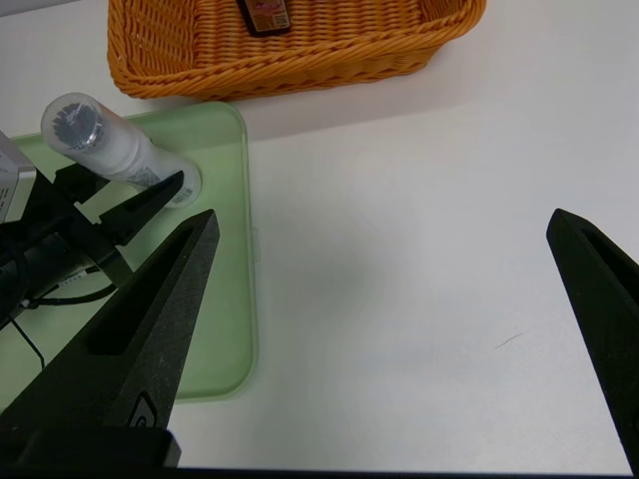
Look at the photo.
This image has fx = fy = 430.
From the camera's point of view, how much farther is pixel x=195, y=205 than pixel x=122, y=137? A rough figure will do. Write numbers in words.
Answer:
one hundred one millimetres
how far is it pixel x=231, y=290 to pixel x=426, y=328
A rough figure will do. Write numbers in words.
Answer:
one hundred sixty-nine millimetres
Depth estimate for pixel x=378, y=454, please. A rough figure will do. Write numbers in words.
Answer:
three hundred twenty-five millimetres
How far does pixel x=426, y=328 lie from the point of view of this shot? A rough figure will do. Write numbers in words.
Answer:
three hundred forty millimetres
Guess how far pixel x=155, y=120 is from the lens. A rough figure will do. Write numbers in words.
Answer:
four hundred thirty-one millimetres
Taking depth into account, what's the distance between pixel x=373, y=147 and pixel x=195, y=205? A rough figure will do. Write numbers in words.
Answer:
one hundred seventy-two millimetres
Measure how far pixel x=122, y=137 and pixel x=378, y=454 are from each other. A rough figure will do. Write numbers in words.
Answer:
two hundred ninety-six millimetres
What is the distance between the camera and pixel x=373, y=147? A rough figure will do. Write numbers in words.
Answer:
three hundred eighty-seven millimetres
